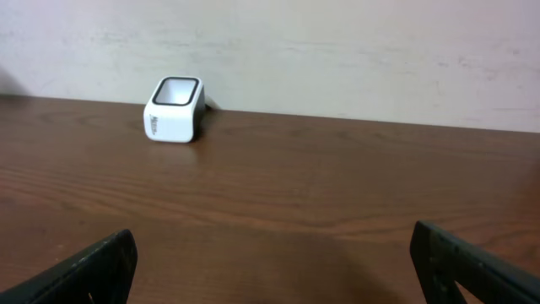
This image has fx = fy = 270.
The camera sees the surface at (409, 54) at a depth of 0.518 meters.
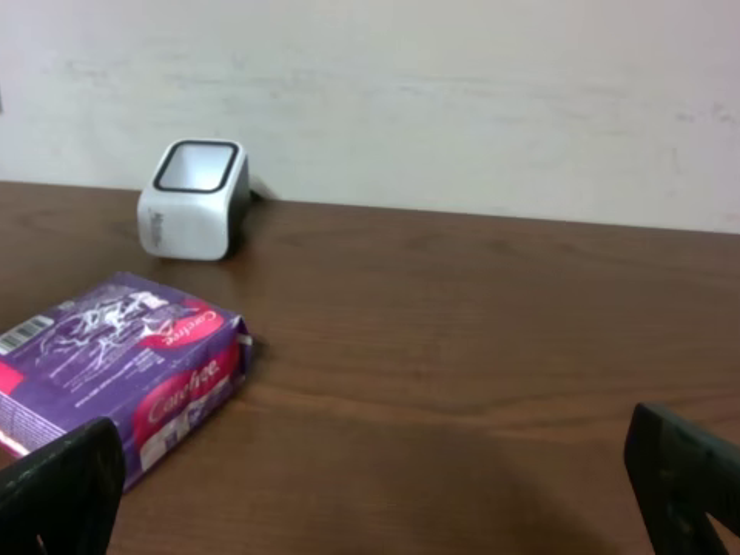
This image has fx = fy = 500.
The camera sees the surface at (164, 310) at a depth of 0.312 meters.
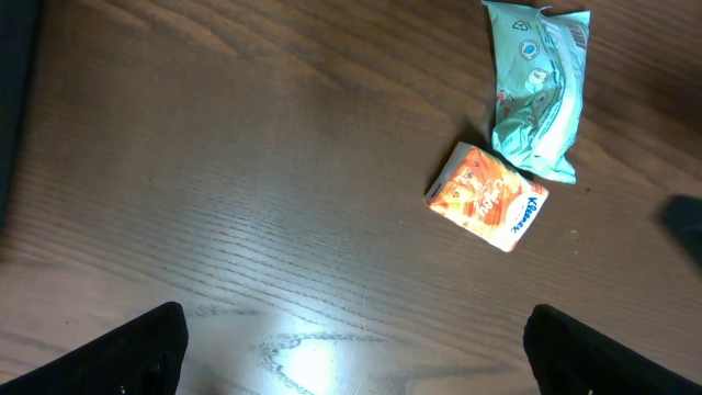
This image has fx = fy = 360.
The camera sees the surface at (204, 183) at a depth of 0.261 meters.
